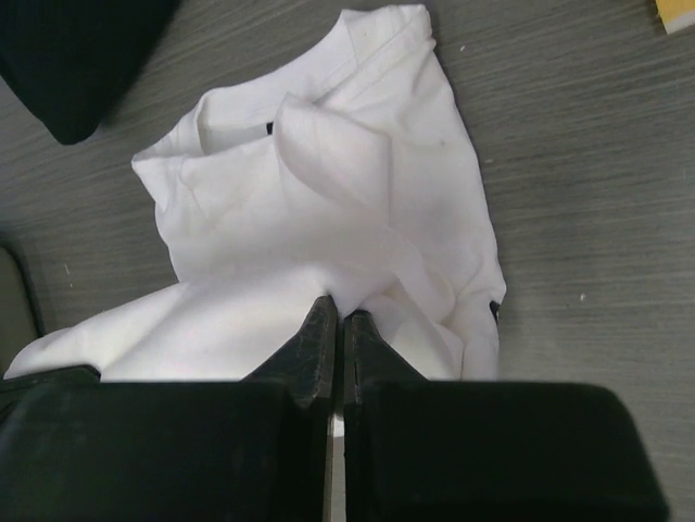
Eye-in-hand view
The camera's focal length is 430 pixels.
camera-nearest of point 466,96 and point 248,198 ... Point 466,96
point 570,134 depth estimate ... 221 mm
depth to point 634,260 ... 218 mm
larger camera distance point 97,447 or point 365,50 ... Point 365,50
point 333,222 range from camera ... 273 mm
